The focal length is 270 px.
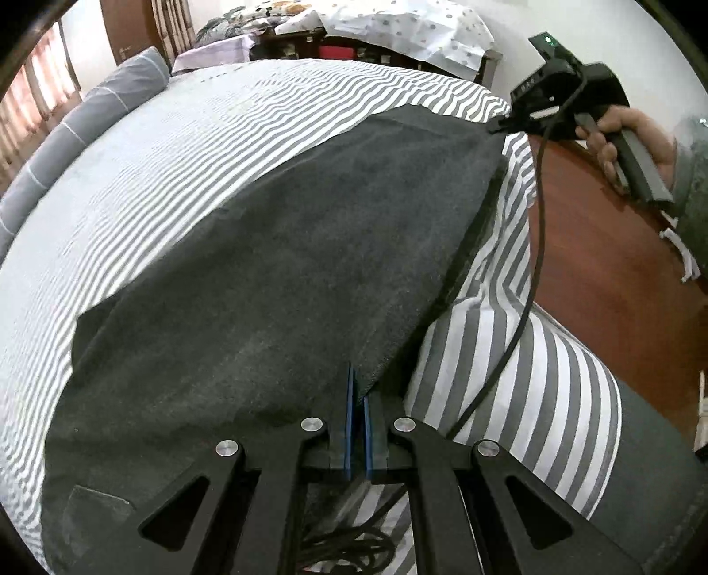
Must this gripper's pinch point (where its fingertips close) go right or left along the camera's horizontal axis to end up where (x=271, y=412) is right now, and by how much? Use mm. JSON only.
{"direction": "left", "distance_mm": 46}

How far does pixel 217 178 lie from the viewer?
0.245m

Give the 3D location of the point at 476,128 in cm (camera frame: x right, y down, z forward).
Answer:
(16.3, -23.0, 28.8)

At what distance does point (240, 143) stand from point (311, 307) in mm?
258

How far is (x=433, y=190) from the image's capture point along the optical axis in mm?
217

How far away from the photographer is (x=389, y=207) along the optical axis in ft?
0.673

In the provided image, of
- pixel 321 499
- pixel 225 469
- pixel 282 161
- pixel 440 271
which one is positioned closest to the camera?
pixel 225 469

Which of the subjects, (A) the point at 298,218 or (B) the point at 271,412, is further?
(A) the point at 298,218

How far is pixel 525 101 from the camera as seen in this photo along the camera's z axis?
0.171m

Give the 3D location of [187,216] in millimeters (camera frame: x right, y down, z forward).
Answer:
(-163, -81, 219)

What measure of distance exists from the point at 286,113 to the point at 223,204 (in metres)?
0.201

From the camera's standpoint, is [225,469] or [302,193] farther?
[302,193]

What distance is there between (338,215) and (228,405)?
0.152m

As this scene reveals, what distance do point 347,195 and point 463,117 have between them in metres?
0.274

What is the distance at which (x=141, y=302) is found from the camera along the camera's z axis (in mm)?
162

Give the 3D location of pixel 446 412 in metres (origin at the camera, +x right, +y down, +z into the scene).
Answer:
(0.043, 0.054, 0.116)

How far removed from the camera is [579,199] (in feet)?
2.937

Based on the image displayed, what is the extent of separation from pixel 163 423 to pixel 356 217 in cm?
19.7

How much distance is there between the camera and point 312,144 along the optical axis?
0.267 metres

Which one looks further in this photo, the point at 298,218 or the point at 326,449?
the point at 298,218

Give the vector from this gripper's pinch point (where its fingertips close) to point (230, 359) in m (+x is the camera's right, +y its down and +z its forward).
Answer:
(-0.075, 0.002, 0.019)

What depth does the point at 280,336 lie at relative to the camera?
0.157 metres

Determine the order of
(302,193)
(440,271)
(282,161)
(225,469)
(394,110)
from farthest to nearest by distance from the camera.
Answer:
1. (394,110)
2. (282,161)
3. (302,193)
4. (440,271)
5. (225,469)

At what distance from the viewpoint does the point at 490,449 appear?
0.212 ft

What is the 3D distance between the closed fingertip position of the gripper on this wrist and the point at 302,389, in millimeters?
34

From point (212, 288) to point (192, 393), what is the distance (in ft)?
0.243

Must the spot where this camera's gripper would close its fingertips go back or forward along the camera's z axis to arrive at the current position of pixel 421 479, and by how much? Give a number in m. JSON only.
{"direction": "back", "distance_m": 0.074}
